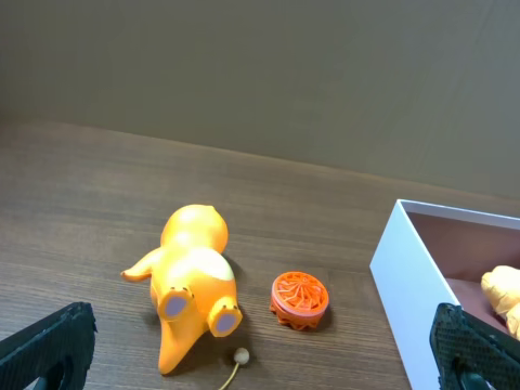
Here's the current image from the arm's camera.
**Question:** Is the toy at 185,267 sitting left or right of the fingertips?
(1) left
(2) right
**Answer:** 1

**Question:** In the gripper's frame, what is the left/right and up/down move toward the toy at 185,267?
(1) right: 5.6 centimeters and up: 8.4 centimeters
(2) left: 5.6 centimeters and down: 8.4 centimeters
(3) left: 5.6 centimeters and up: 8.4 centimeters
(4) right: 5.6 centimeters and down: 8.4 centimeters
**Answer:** 2

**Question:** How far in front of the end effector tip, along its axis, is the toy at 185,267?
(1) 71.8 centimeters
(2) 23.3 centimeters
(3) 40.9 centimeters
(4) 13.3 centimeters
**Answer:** 4

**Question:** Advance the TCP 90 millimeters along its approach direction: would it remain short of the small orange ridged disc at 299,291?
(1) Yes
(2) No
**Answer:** 1

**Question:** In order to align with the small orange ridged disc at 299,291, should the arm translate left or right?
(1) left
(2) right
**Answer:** 2

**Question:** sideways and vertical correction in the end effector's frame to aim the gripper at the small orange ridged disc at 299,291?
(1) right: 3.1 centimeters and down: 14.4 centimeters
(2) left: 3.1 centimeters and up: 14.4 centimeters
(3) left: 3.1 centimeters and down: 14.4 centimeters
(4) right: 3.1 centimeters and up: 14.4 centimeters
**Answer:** 1

